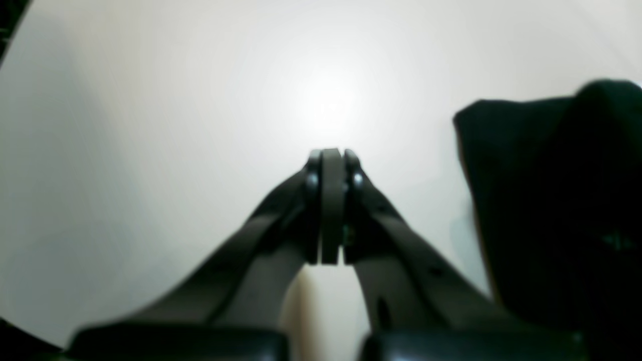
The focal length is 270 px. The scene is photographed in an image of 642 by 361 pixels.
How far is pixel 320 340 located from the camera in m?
0.180

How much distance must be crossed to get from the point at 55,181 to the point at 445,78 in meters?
0.311

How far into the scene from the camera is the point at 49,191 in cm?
19.4

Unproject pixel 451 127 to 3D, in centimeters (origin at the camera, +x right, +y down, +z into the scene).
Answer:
(10.0, -4.5, 21.8)

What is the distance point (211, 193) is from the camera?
0.199 m

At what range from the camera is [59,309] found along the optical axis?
17.9 centimetres

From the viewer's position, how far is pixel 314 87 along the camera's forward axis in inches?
8.67

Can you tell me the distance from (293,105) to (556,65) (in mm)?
234

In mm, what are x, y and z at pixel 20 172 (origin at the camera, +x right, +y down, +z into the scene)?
(-226, -8, 196)

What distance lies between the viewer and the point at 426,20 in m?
0.239

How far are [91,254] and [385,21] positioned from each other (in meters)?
0.291

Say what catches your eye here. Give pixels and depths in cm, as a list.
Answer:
- T-shirt [552, 201]: 19.4 cm

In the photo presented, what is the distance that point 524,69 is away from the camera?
0.765 feet

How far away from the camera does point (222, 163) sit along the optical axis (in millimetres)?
204

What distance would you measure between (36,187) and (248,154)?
0.155 metres
